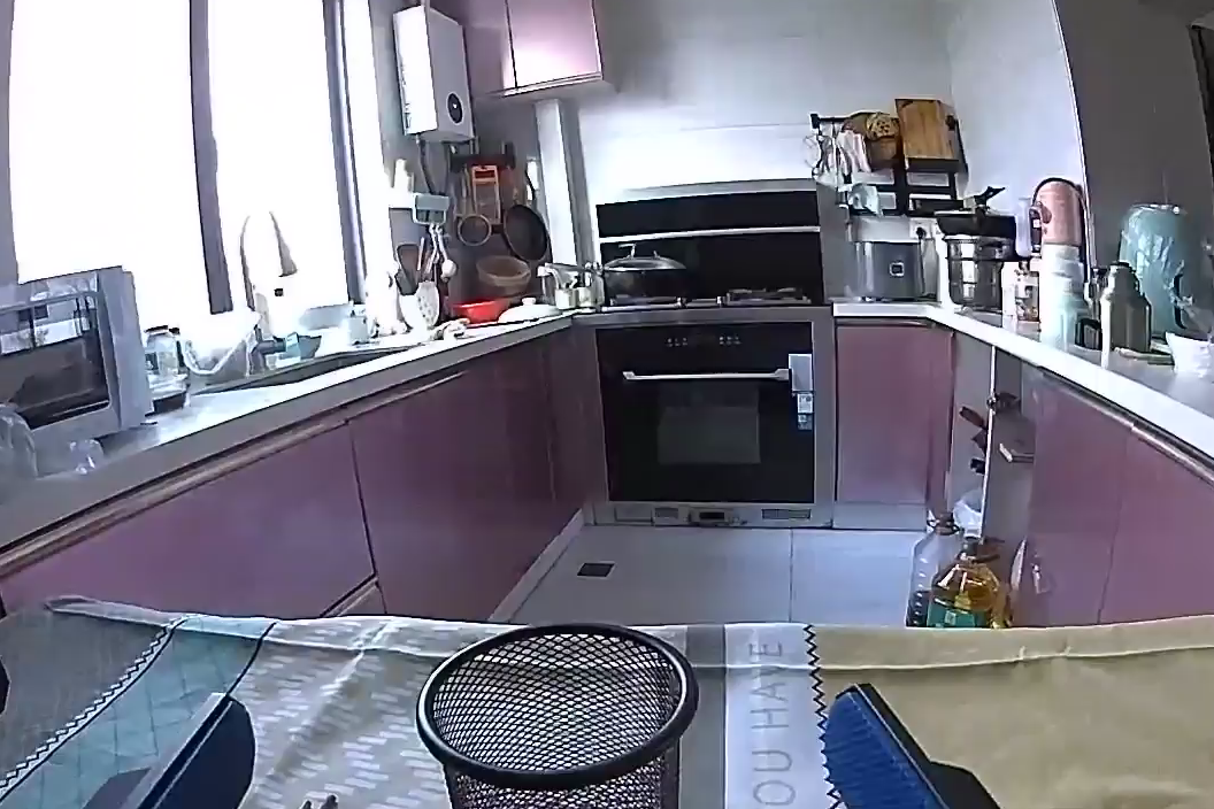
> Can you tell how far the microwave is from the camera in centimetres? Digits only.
80.4
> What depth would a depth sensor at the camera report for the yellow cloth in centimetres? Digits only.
27.2
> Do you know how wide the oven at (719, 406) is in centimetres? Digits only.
82.4
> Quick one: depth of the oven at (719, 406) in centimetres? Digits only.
238.9
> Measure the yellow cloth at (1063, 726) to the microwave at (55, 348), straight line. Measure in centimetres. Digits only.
112.9
